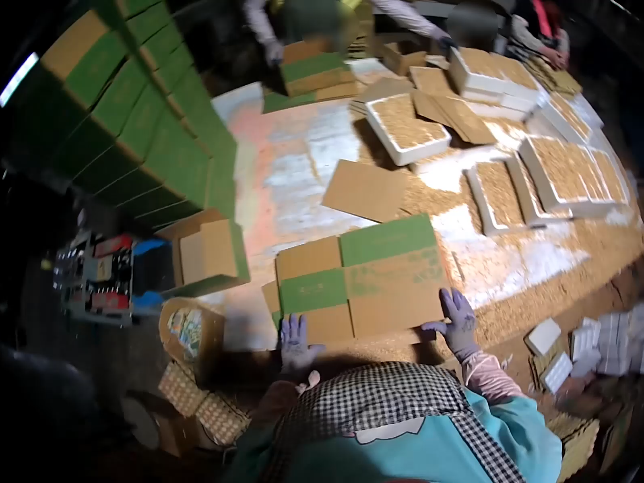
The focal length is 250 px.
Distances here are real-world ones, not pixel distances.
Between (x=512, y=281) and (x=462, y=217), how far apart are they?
10.32 inches

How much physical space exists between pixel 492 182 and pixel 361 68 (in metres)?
0.81

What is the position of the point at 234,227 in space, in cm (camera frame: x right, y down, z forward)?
(-27.0, -4.2, 72.4)

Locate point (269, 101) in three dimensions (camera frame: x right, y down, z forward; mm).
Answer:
(-242, -606, 944)

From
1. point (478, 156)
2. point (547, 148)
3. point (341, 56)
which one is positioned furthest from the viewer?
point (341, 56)

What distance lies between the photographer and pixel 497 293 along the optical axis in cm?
58.6

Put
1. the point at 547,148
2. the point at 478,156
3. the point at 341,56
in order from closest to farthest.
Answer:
the point at 547,148
the point at 478,156
the point at 341,56

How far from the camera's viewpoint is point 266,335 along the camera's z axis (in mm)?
676

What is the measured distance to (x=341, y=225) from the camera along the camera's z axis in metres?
0.74

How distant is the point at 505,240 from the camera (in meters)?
0.63

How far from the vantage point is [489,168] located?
631 millimetres

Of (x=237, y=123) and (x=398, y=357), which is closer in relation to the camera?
(x=398, y=357)

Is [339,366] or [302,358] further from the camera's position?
[339,366]

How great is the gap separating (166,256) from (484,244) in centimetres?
119.3

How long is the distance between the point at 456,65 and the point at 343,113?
528 millimetres

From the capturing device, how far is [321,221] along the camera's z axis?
0.76 m

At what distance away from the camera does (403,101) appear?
26.62 inches

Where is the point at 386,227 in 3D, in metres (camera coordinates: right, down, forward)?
(0.160, -0.034, 0.598)

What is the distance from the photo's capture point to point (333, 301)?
0.60 m

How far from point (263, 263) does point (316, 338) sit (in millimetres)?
297

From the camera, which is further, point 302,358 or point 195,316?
point 195,316

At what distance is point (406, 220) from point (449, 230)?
200 millimetres

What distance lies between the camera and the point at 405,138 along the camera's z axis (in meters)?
0.64
